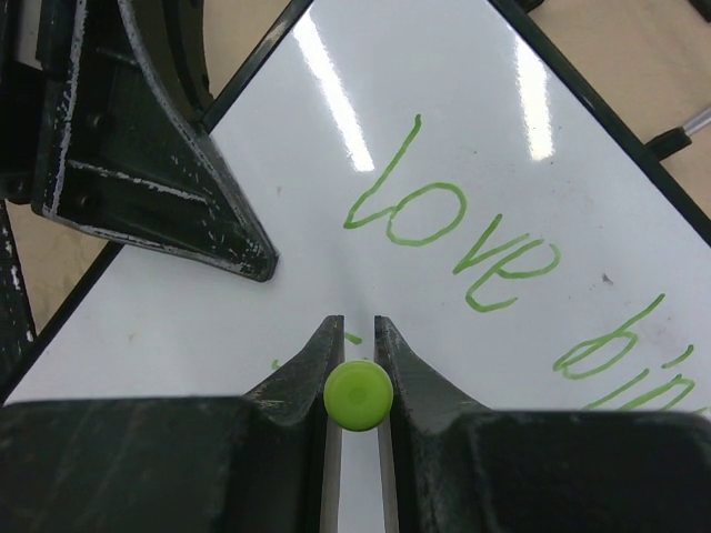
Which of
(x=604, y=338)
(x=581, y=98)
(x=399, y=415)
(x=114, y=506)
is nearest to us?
(x=114, y=506)

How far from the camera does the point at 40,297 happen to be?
12.17 inches

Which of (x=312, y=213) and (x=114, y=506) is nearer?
(x=114, y=506)

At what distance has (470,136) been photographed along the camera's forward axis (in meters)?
0.165

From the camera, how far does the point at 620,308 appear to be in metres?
0.173

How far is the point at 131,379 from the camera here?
0.656 feet

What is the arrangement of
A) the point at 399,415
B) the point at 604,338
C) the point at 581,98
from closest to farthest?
the point at 399,415 → the point at 581,98 → the point at 604,338

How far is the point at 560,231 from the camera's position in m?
0.169

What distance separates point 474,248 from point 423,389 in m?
0.099

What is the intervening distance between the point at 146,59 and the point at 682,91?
0.371m

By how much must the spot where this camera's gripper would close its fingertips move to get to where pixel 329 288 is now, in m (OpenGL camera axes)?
(-0.013, 0.012, -0.035)

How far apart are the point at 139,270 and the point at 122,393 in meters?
0.060

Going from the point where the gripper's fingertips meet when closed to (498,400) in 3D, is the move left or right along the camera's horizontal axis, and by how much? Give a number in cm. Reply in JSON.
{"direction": "right", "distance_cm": 5.9}

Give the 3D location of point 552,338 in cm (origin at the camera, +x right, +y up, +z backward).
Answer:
(7.8, -2.7, -17.9)

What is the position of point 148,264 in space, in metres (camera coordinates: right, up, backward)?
(-0.094, 0.004, -0.190)

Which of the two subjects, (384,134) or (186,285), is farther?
(186,285)

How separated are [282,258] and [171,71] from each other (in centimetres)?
8.2

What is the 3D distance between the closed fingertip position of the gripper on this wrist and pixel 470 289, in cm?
5.5

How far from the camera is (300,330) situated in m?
0.189

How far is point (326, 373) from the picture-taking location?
0.311ft

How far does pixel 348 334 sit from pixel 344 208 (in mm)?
54

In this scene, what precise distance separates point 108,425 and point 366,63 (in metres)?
0.160

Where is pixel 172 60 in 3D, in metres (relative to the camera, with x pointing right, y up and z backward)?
(-0.077, 0.086, -0.174)

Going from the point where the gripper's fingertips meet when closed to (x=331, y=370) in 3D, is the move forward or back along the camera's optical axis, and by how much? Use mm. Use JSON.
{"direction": "back", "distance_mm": 51}

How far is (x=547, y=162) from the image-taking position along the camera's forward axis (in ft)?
0.538

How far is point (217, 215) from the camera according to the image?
0.576 ft
